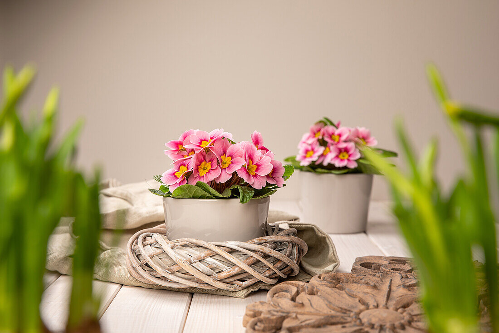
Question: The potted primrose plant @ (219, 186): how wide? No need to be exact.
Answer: About 150 mm.

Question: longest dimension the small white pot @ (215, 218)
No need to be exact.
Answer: About 115 mm.

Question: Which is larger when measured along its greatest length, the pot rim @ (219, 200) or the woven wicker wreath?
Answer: The woven wicker wreath.

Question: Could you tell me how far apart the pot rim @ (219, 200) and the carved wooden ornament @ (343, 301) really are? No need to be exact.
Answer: About 180 mm.

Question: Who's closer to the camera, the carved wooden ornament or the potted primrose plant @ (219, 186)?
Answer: The carved wooden ornament.

